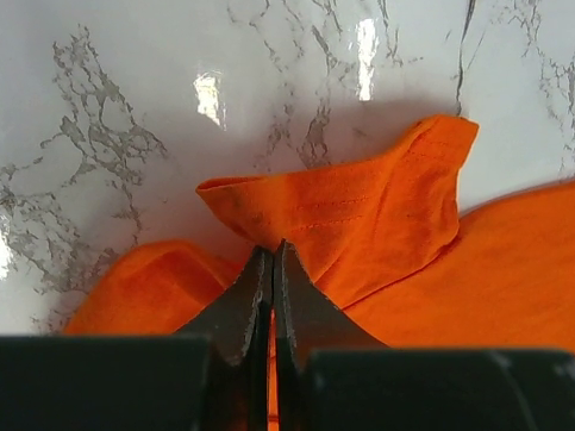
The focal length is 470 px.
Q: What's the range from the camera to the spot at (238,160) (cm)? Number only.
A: 17.3
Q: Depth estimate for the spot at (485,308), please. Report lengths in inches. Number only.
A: 11.2
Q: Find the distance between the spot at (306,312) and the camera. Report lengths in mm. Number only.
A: 89
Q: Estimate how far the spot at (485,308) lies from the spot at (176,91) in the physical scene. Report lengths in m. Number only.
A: 0.226
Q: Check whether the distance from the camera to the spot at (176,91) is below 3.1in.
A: no
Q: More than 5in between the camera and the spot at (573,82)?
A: yes
